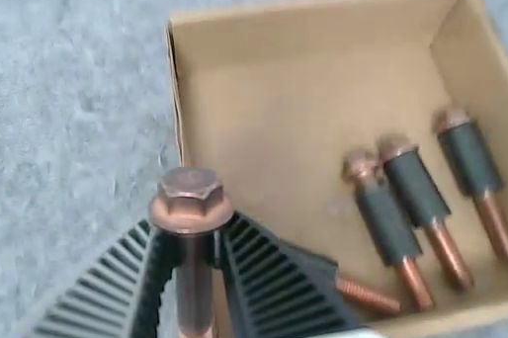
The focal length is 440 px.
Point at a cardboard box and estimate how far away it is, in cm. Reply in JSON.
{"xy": [284, 85], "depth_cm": 24.4}
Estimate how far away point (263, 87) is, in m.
0.242
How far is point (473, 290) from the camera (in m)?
0.204
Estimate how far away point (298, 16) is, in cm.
21.9
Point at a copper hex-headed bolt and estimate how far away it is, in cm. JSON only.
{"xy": [391, 232], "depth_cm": 19.8}
